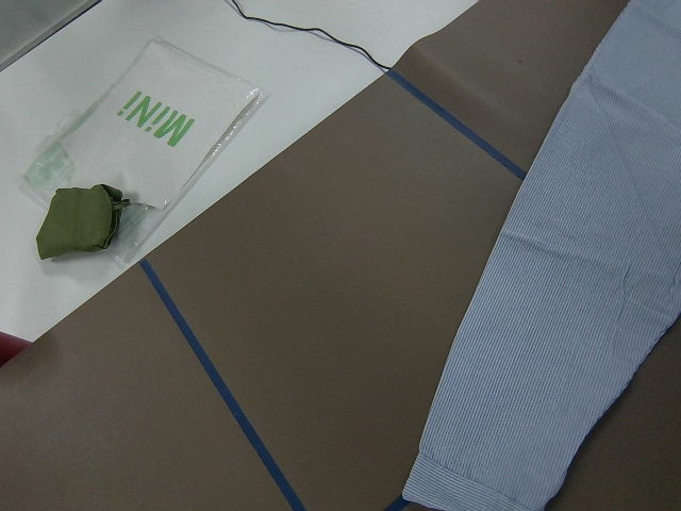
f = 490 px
The surface at 275,121 and the surface at 18,54: which one is nearer to the camera?
Options: the surface at 18,54 | the surface at 275,121
the surface at 275,121
The surface at 11,466 and the green pouch seen at 80,218: which one is nearer to the camera?
Options: the green pouch seen at 80,218 | the surface at 11,466
the surface at 11,466
The surface at 46,247 and the surface at 383,229: which one is nearer to the camera?
Options: the surface at 46,247 | the surface at 383,229
the surface at 383,229
